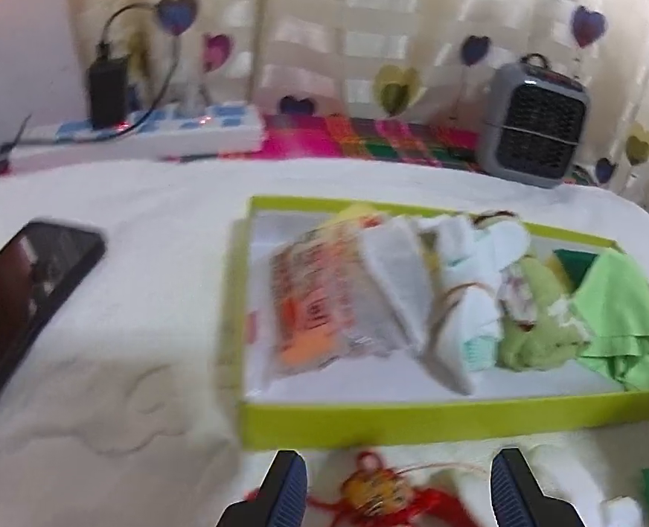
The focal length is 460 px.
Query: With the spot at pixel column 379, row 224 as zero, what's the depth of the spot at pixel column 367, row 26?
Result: Roughly 258 mm.
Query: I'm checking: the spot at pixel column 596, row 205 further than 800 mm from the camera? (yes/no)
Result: No.
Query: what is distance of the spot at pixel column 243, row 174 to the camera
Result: Roughly 371 mm.
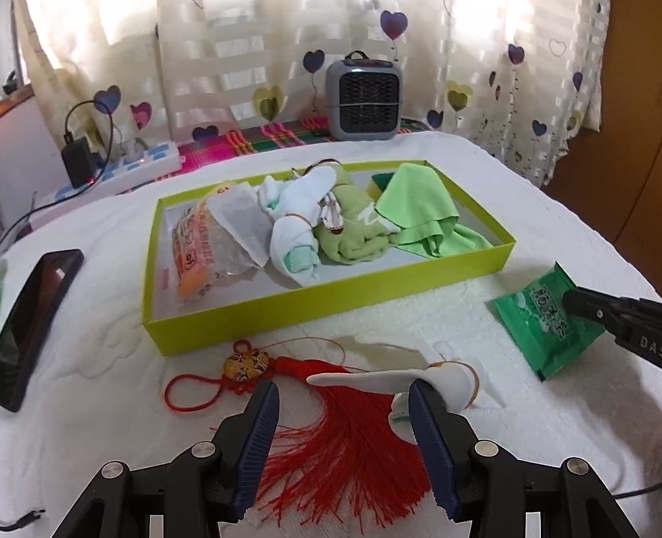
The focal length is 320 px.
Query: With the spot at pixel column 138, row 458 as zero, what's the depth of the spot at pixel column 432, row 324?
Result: Roughly 79 mm.
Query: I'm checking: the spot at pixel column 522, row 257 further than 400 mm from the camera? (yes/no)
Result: No.
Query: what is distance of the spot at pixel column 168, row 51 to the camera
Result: Roughly 354 mm.
